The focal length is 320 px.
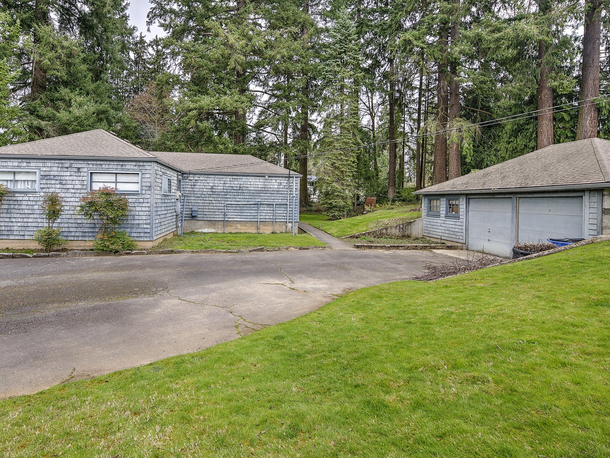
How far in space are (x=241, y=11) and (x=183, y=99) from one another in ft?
28.0

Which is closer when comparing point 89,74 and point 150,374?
point 150,374

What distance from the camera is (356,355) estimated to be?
424cm

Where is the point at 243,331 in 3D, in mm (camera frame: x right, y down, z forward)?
(-1045, 1657, 5365)

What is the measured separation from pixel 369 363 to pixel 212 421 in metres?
1.90

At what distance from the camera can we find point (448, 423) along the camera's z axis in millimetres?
2837

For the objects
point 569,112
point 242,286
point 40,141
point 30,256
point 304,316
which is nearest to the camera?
point 304,316

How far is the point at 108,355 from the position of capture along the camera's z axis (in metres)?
4.43

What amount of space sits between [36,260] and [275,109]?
20537 mm

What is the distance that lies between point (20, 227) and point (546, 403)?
1593 centimetres

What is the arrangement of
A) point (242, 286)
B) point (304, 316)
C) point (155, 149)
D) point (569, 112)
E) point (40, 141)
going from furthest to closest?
point (155, 149) → point (569, 112) → point (40, 141) → point (242, 286) → point (304, 316)

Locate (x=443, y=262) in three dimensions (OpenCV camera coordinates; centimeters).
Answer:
(473, 110, 1188)

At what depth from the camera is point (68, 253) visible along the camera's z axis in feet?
36.7

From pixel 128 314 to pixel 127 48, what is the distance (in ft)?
98.2

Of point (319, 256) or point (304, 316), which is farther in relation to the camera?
point (319, 256)

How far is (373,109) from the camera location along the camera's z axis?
31217mm

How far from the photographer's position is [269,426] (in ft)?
9.49

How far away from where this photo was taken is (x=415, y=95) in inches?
1166

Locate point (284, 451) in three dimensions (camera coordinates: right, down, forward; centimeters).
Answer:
(-17, 167, 259)

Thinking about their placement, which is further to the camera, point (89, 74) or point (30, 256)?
point (89, 74)

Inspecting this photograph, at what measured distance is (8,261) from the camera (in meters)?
10.1

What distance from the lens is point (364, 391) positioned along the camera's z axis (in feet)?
11.2

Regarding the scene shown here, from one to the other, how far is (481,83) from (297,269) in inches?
663
